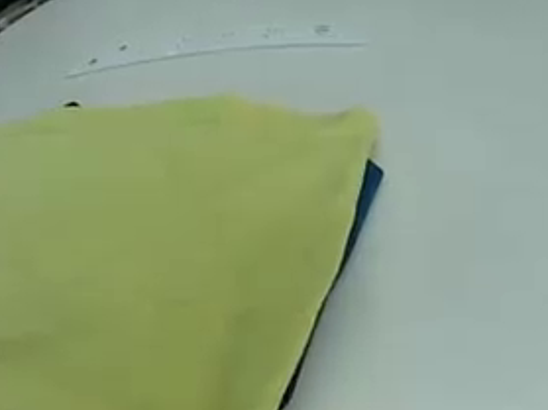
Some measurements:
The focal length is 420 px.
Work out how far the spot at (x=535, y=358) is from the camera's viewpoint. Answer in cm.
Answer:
12.5 centimetres.
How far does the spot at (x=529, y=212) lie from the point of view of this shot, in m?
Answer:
0.176 metres.
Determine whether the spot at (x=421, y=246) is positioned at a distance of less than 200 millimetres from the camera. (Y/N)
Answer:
Y.
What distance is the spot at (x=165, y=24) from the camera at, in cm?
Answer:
44.4 centimetres.
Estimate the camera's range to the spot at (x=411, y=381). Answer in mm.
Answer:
127 millimetres.
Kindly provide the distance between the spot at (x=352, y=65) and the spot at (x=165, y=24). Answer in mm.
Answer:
256 millimetres.
